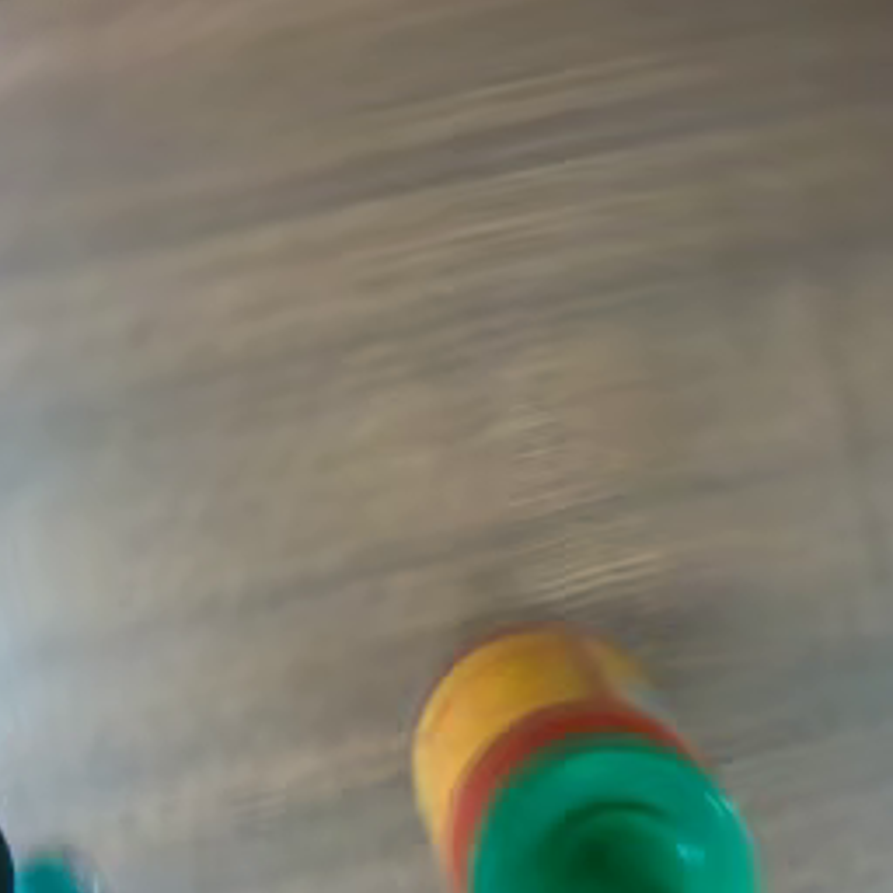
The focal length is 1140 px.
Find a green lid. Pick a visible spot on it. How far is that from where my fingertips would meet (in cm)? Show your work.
Where the fingertips would meet: at (552, 880), depth: about 9.5 cm
Green lid: at (615, 884), depth: about 15.9 cm
Forward = object depth - fingertip depth = 15.9 - 9.5 = 6.4 cm
Right of the fingertips: about 0.9 cm
Down from the fingertips: about 2.4 cm
Distance = sqrt(forward^2 + right^2 + down^2) = sqrt(6.4^2 + 0.9^2 + 2.4^2) = 6.9 cm
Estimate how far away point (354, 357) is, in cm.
31.0
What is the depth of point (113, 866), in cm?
29.2
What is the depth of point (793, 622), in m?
0.315
